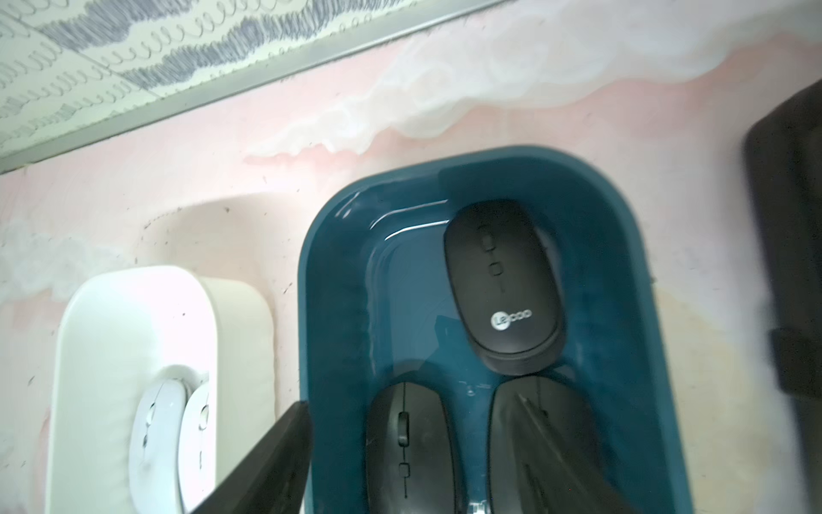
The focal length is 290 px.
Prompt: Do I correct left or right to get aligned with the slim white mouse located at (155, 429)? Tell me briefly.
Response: Left, I think.

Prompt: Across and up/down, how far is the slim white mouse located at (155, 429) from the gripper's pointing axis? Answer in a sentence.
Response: It's 8.2 inches to the left and 5.5 inches down in the gripper's frame.

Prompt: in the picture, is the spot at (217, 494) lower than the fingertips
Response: Yes.

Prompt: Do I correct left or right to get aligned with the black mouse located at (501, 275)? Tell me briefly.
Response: Right, I think.

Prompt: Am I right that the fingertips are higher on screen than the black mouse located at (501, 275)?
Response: No.

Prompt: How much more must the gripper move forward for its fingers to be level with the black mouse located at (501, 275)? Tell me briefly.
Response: Roughly 3.0 inches.

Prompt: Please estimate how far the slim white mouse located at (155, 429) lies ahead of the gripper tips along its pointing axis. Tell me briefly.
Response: 3.4 inches.

